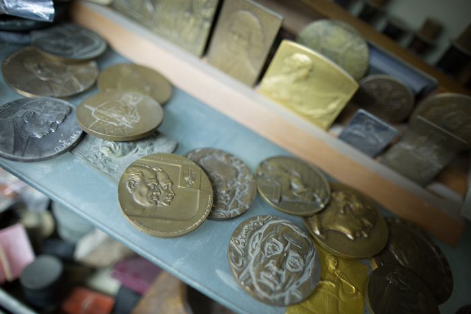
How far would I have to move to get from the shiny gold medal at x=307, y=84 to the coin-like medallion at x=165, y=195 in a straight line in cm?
Approximately 14.9 cm.
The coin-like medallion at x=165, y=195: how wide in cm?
Approximately 6.3 cm.
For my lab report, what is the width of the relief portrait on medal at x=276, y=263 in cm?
Approximately 5.8 cm.
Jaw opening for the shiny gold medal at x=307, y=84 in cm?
Approximately 7.2 cm.
